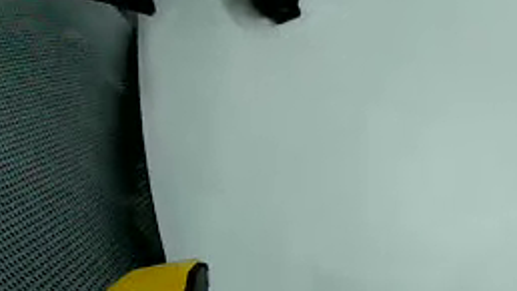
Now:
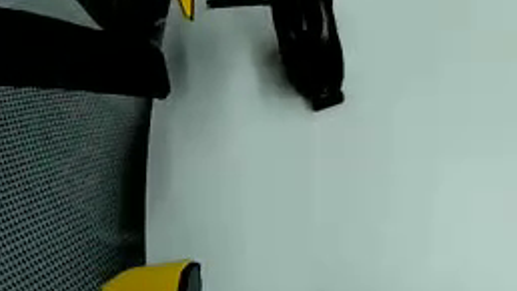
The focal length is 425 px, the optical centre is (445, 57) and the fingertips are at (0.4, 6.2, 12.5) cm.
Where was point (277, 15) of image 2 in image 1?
out of view
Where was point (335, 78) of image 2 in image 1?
[293, 1]
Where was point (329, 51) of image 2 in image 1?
out of view
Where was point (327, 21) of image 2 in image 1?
out of view
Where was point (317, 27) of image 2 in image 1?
out of view
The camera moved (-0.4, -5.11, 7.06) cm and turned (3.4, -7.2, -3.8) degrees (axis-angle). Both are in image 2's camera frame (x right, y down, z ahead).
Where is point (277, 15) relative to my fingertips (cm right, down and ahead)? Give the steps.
Same point in image 1: out of view, so can't triangulate
Depth ~ 30.6 cm
Right of the camera ~ -12.8 cm
Down from the camera ~ -3.2 cm
From the fingertips = (right, down, depth) - fingertips = (-12.8, -3.2, 30.6) - (0.4, 6.2, 12.5) = (-13.2, -9.4, 18.1) cm
Is that point where the fingertips would close? no
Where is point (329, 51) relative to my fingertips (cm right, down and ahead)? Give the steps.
Same point in image 1: out of view, so can't triangulate
Depth ~ 29.7 cm
Right of the camera ~ -8.3 cm
Down from the camera ~ -0.4 cm
From the fingertips = (right, down, depth) - fingertips = (-8.3, -0.4, 29.7) - (0.4, 6.2, 12.5) = (-8.7, -6.6, 17.2) cm
Is that point where the fingertips would close? no
